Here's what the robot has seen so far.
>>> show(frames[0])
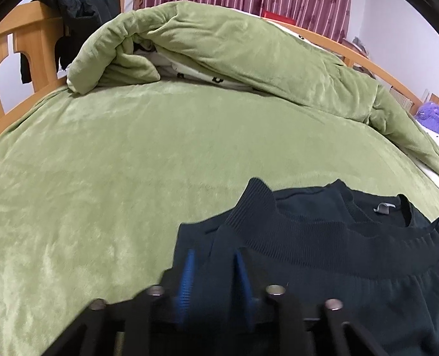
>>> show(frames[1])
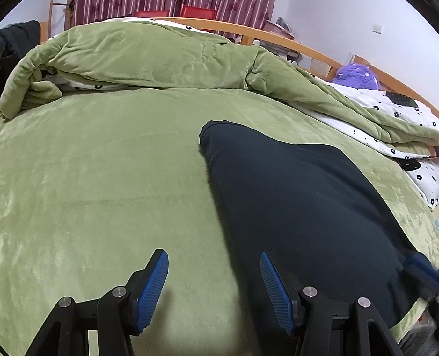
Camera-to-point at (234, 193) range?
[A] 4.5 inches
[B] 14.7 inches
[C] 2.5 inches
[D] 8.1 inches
D

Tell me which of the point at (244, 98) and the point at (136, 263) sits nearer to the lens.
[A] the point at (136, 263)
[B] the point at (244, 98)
A

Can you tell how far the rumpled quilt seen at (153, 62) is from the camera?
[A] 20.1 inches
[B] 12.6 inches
A

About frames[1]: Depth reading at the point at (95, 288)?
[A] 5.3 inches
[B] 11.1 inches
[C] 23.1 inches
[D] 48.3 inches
A

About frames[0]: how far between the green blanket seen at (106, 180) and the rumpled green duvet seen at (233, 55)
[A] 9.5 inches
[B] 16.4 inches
B

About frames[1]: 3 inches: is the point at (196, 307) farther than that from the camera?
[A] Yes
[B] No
A

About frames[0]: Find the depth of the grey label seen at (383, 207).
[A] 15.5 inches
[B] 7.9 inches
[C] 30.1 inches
B

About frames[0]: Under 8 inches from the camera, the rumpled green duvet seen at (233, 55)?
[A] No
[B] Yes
A

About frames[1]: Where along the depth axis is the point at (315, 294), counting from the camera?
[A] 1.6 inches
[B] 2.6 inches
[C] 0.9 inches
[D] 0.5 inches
B

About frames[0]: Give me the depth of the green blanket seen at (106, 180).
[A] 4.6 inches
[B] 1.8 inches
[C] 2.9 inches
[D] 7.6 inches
D

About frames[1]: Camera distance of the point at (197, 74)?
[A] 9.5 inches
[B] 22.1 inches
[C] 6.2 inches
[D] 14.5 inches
B

